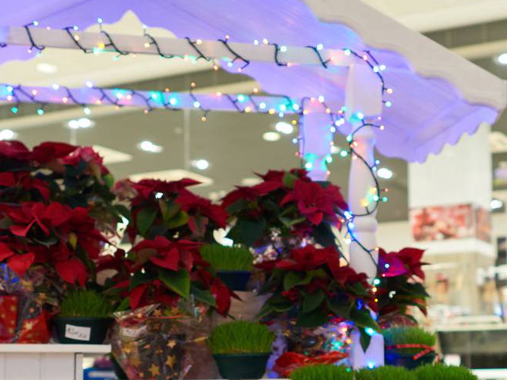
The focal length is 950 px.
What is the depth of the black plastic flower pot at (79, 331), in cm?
219.5
